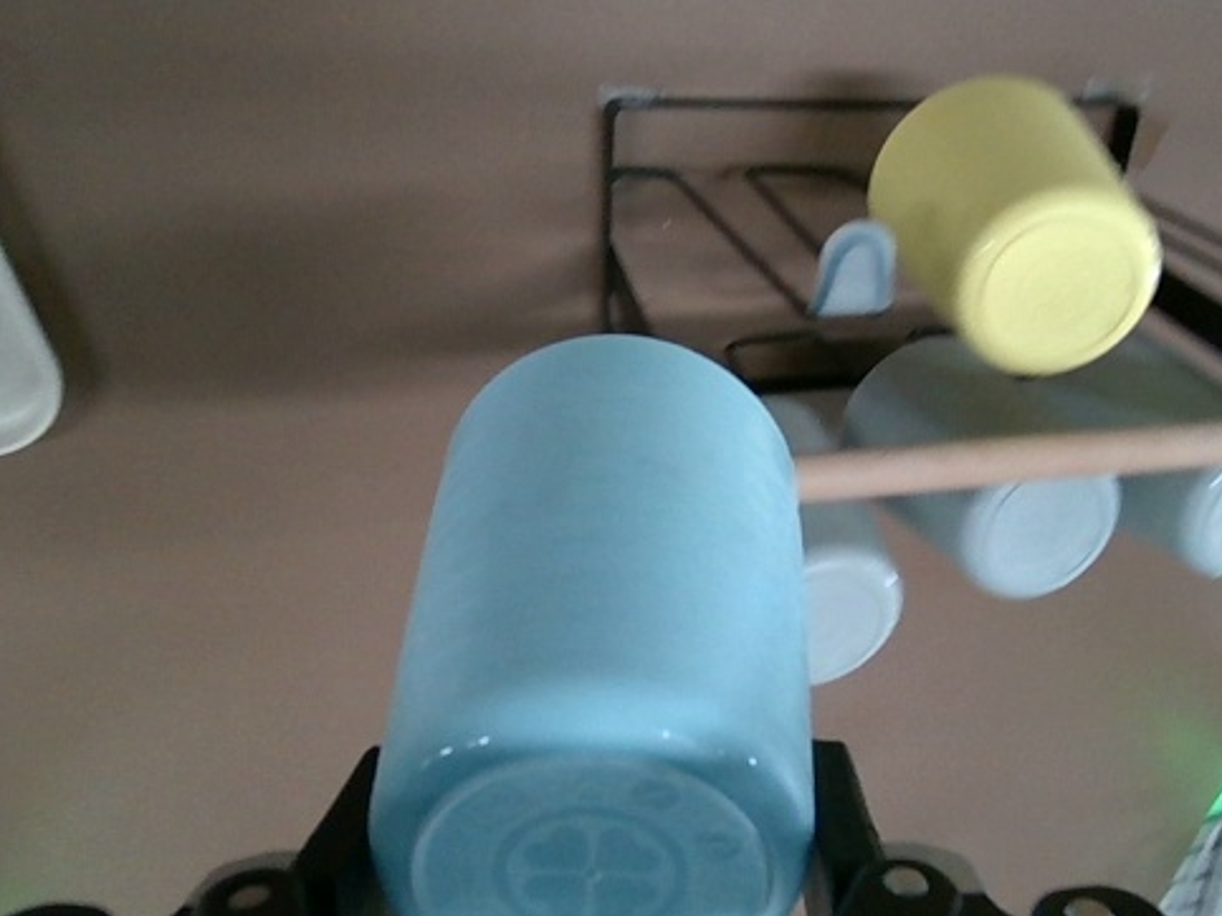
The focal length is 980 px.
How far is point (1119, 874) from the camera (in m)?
0.77
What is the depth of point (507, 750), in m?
0.12
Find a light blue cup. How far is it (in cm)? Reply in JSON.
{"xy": [593, 808], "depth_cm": 11.8}
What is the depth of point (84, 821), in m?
0.50
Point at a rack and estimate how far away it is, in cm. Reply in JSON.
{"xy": [760, 175], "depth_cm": 40.4}
